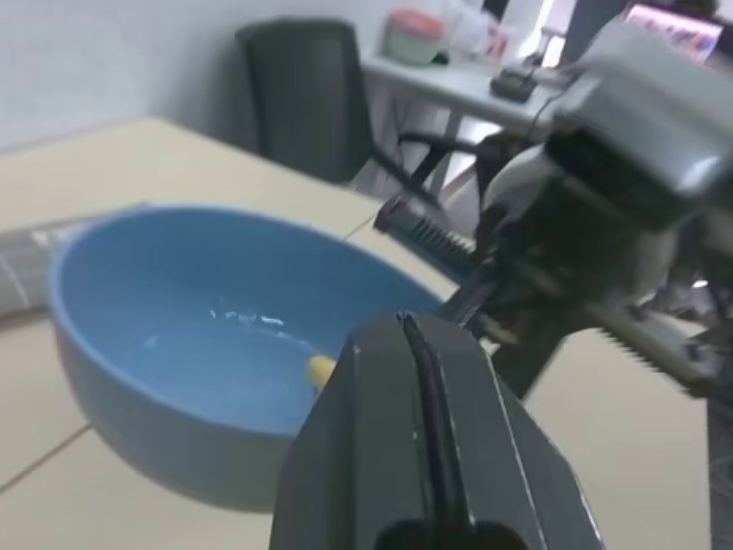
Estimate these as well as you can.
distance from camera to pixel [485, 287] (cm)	20.0
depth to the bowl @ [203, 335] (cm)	23.8
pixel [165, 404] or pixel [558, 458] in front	pixel [558, 458]
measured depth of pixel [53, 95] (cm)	77.5
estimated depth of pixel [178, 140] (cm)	85.3
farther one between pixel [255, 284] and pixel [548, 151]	pixel [255, 284]
